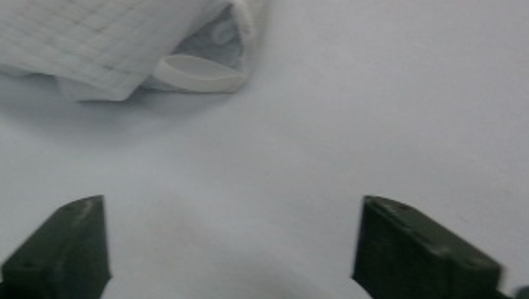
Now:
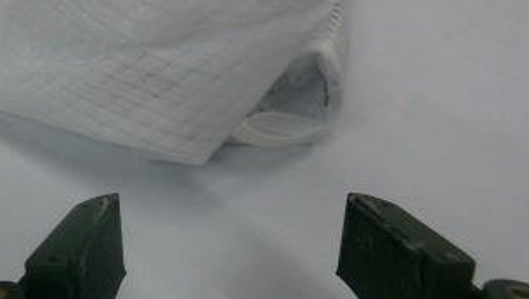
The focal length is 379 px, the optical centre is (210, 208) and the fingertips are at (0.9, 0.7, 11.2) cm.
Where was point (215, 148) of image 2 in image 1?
[136, 84]
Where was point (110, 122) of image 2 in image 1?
[35, 50]
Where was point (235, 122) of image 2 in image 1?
[153, 57]
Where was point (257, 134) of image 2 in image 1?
[176, 74]
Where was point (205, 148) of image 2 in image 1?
[126, 80]
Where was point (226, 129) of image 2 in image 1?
[145, 64]
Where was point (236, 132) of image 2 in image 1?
[156, 72]
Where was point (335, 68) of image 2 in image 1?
[245, 17]
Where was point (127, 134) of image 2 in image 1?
[51, 62]
